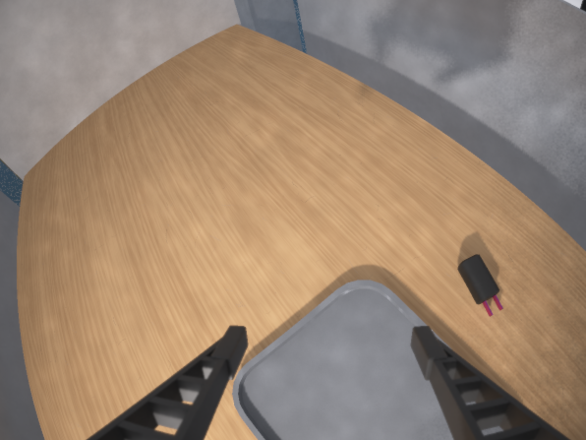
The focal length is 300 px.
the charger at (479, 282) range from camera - 23.4 centimetres.
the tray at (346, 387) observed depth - 23.3 centimetres.
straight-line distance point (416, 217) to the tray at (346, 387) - 18.8 centimetres.
